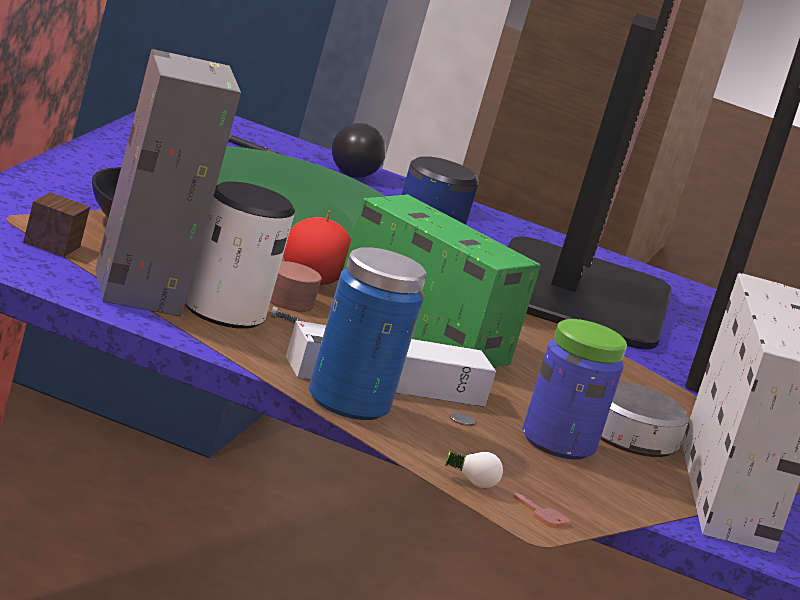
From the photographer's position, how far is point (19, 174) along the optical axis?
2713 millimetres

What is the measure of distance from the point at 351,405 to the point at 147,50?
169.0 cm

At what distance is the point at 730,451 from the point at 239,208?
1.532 feet

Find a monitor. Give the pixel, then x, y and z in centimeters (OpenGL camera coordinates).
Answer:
[606,281], at (20.5, 1.8, -286.6)

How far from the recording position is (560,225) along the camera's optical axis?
17.293ft

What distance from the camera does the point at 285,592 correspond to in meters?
3.73

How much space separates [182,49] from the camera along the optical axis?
3936 millimetres

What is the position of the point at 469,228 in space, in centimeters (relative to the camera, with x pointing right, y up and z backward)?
(6.3, 6.4, -259.5)

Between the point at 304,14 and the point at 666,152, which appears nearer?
the point at 304,14

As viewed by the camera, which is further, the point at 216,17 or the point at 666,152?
the point at 666,152

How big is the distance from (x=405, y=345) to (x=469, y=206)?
351 mm

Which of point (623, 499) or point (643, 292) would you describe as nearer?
point (623, 499)

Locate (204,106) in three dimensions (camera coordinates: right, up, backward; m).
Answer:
(-0.163, 0.161, -2.404)

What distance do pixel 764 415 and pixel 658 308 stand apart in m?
0.54

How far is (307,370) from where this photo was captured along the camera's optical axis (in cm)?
240.8

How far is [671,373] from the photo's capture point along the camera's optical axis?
105.89 inches

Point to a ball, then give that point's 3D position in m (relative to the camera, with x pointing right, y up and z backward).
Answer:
(359, 150), at (-0.042, 0.154, -2.971)

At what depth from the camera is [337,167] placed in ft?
9.91

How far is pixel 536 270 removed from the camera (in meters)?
2.55
